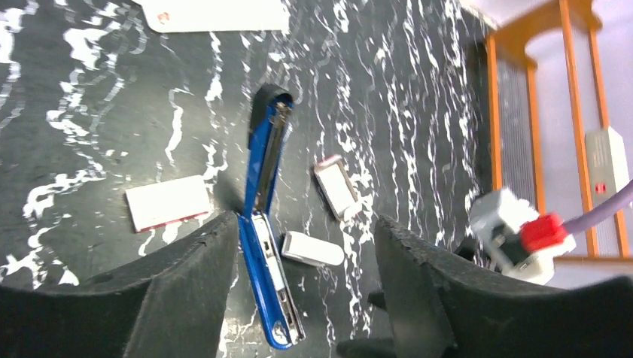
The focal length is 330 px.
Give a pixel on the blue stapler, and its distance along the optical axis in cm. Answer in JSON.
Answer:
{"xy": [263, 180], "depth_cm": 30.2}

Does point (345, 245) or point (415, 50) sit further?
point (415, 50)

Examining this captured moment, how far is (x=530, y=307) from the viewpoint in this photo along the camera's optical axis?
4.6 centimetres

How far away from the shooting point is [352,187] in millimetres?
438

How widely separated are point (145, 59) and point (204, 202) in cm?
16.0

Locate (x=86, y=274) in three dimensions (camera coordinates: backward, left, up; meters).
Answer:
(-0.270, 0.196, -0.082)

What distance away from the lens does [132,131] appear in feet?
1.014

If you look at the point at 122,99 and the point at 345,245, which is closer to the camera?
the point at 122,99

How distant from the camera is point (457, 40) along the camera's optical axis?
67.9cm

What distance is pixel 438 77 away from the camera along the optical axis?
61.5 cm

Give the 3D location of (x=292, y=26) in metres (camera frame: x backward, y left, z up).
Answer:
(-0.442, 0.033, 0.207)

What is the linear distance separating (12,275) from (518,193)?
797 millimetres

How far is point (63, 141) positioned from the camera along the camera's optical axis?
277mm

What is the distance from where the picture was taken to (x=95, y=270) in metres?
0.274

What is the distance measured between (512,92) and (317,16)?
1.757 feet

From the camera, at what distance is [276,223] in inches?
14.85

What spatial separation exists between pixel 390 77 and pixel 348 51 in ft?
0.294

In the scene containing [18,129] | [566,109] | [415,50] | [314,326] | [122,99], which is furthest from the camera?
[566,109]
